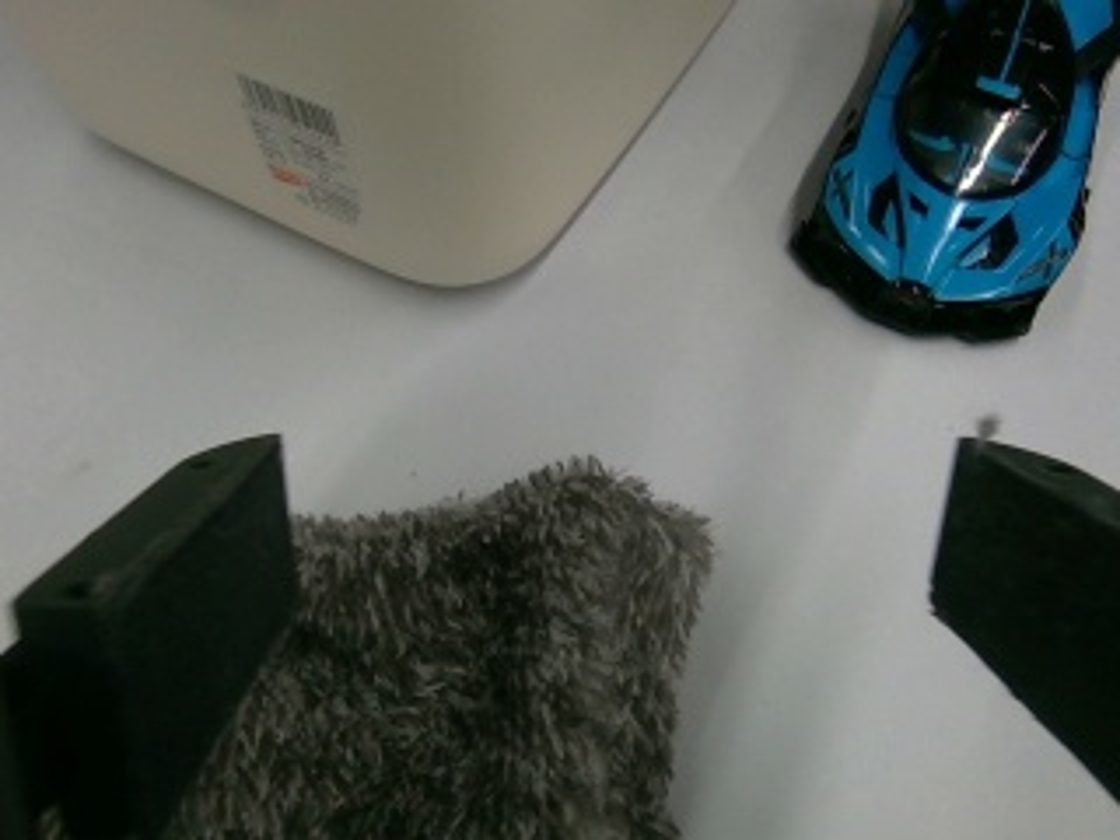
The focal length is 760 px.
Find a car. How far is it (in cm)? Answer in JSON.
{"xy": [939, 229], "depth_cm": 19.9}
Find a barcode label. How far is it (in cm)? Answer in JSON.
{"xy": [271, 99], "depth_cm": 16.3}
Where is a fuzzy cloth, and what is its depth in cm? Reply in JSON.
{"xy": [456, 712], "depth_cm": 12.7}
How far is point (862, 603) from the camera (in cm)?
17.2
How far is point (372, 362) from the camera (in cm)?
20.2
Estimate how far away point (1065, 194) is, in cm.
20.1
